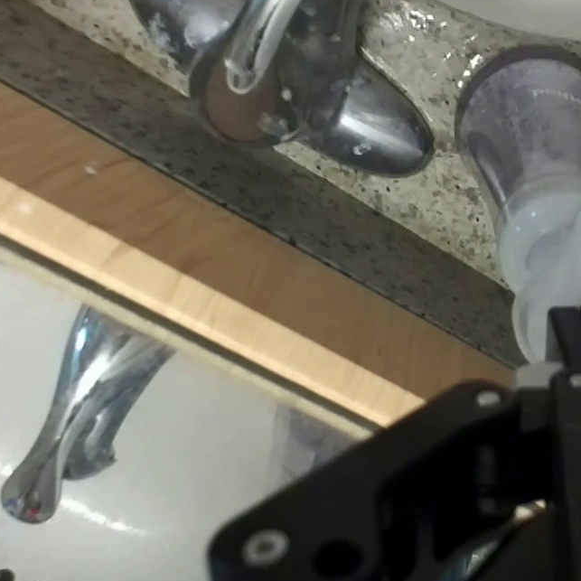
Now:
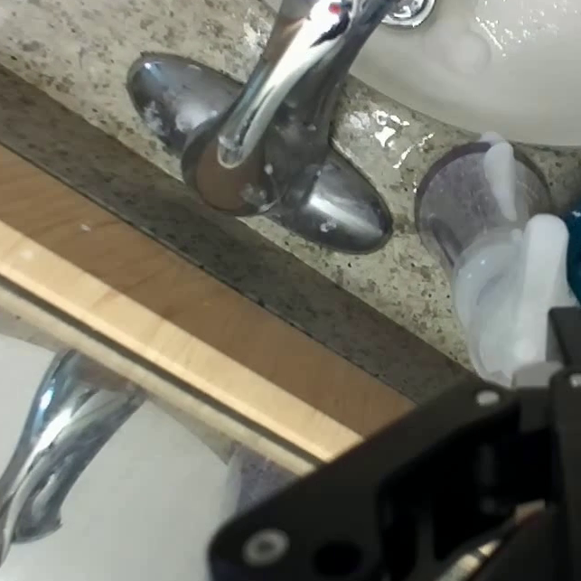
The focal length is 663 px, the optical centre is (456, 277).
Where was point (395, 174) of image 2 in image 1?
[434, 85]
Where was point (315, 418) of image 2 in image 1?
[356, 374]
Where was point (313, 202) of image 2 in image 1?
[344, 122]
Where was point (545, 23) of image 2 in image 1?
out of view
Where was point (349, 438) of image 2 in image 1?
[394, 394]
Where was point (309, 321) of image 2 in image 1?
[346, 258]
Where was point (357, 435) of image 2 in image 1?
[402, 391]
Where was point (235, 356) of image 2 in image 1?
[265, 310]
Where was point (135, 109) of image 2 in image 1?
[140, 23]
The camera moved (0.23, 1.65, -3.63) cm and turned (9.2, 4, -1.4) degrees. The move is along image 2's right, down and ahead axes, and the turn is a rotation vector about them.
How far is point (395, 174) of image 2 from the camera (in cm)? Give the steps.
In image 1: (434, 85)
Lens distortion: small
Corrected for the turn = (434, 85) rotated by (-9.2, -4, 1.4) degrees = (392, 195)
Disparity in y = 195 - 174 = 21 px
Pixels from centre = 195 - 277 = -82 px
Depth = (focal length * move down - pixels from centre * move ahead) / disparity = (663 * 1.65 - (-82) * (-3.63)) / 21 = (1093.95 - 297.66) / 21 = 796.29 / 21 = 37.9 cm
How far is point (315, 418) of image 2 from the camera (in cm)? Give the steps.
In image 1: (356, 374)
Lens distortion: small
Corrected for the turn = (356, 374) rotated by (-9.2, -4, 1.4) degrees = (299, 485)
Disparity in y = 485 - 418 = 67 px
Pixels from centre = 485 - 277 = 208 px
Depth = (focal length * move down - pixels from centre * move ahead) / disparity = (663 * 1.65 - 208 * (-3.63)) / 67 = (1093.95 - (-755.04)) / 67 = 1848.99 / 67 = 27.6 cm
